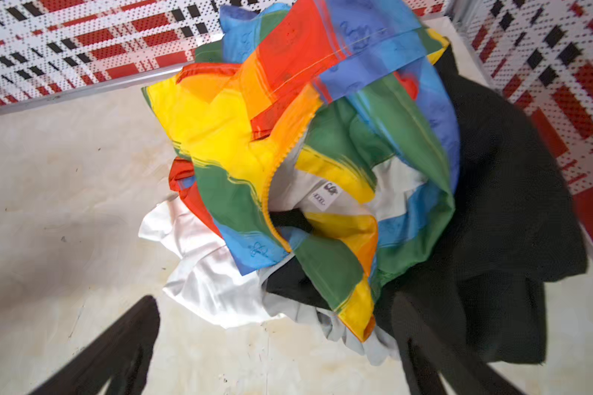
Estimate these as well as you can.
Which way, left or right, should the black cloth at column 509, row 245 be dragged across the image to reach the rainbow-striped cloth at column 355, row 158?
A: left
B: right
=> A: left
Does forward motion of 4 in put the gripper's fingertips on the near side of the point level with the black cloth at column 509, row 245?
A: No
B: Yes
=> A: No
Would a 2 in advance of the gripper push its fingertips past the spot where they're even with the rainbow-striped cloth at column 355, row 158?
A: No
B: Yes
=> A: No
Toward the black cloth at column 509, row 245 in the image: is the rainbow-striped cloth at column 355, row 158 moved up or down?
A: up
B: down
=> B: down
